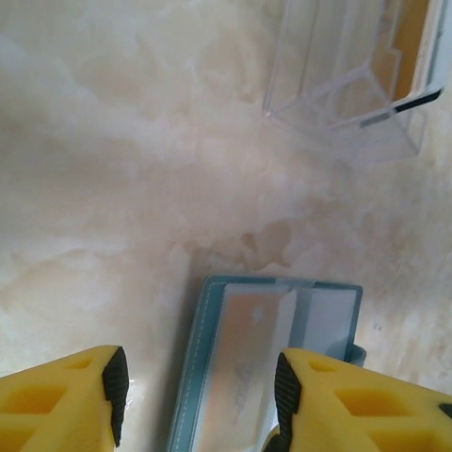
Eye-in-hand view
<question>Interpolating halfway from the orange-tan card @ (415, 42) toward the open blue-grey wallet, is the new point to the right or left of where you started? Format: JSON</question>
<answer>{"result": "left"}</answer>
<question>To crop this photo so the orange-tan card @ (415, 42) stays in but the open blue-grey wallet is cut off, which side should I trim from, right or left? Format: JSON</question>
<answer>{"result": "left"}</answer>
